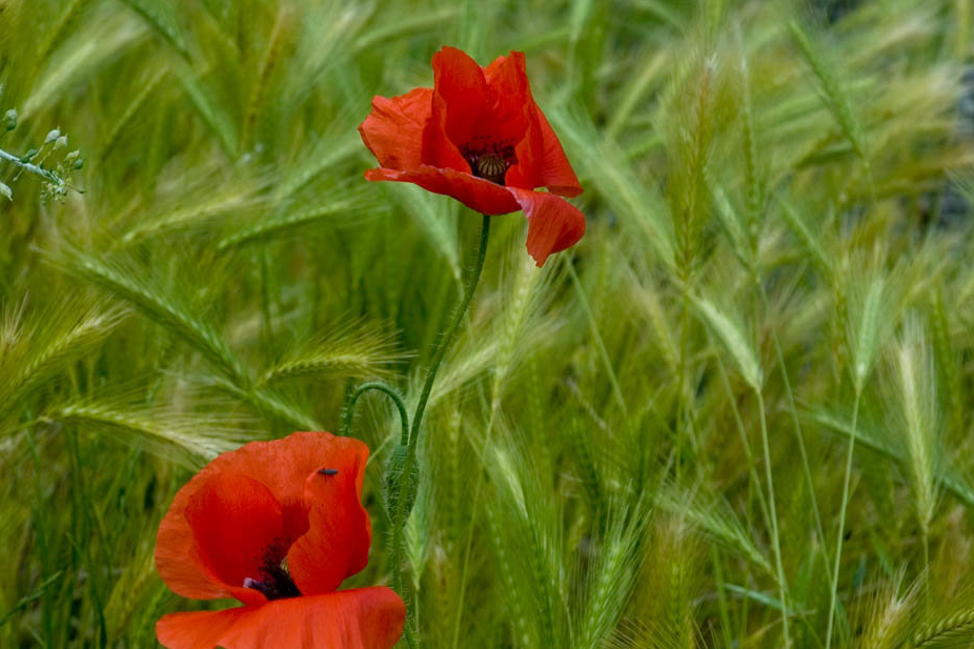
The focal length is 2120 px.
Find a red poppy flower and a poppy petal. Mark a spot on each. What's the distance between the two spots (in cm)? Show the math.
Red poppy flower: at (279, 555), depth ≈ 61.4 cm
Poppy petal: at (297, 630), depth ≈ 56.1 cm
Gap in the image plane ≈ 1.7 cm
Depth gap = 61.4 − 56.1 = 5.3 cm
Distance = √(gap in the image plane² + depth gap²) = √(1.7² + 5.3²) = 5.6 cm
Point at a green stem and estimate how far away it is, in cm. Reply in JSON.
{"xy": [408, 472], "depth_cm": 61.6}
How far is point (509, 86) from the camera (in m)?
0.617
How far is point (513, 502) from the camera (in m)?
0.702
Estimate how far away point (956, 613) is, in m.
0.694
